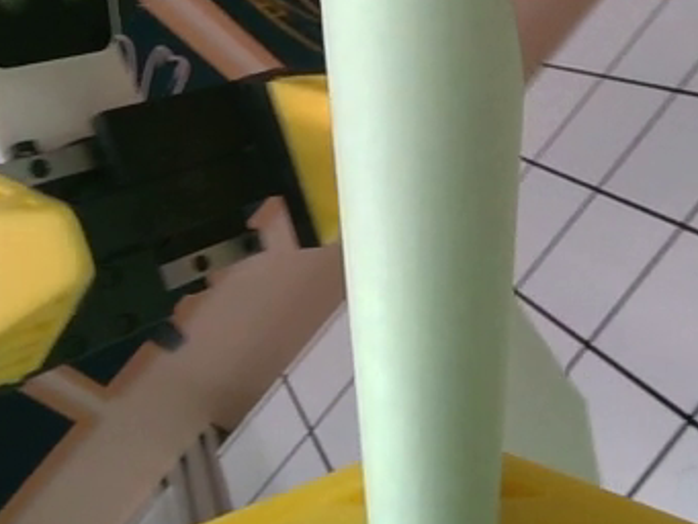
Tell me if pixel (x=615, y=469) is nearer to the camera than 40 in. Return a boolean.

true

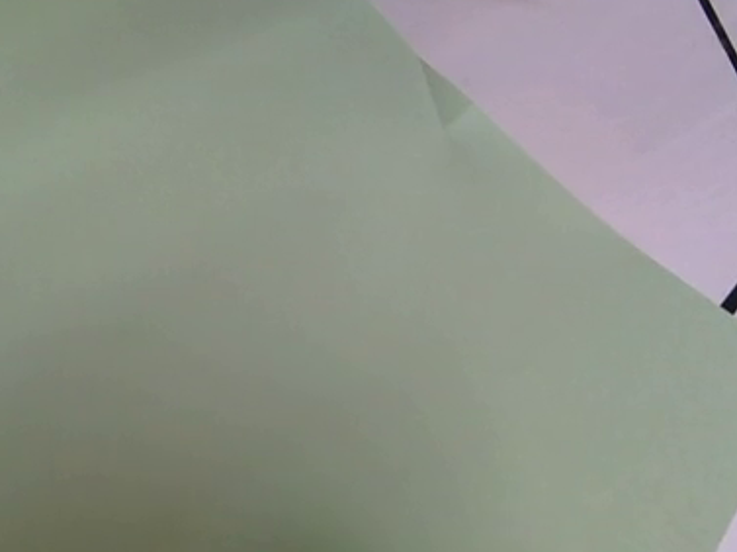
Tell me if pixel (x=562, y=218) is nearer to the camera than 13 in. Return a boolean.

true

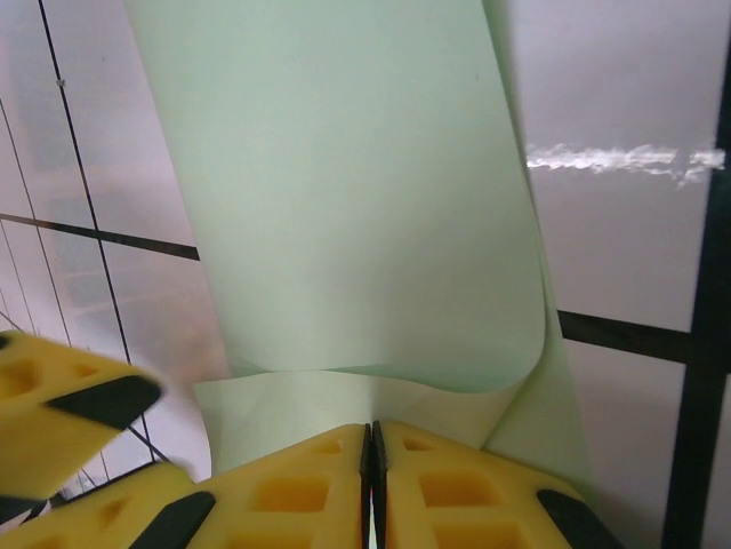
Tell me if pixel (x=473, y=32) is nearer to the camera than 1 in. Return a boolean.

false

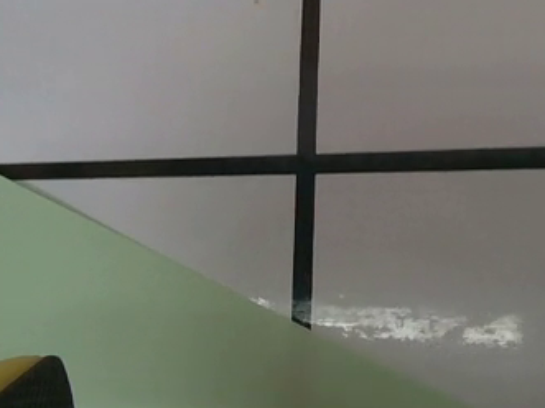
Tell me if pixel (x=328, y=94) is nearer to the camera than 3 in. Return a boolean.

false

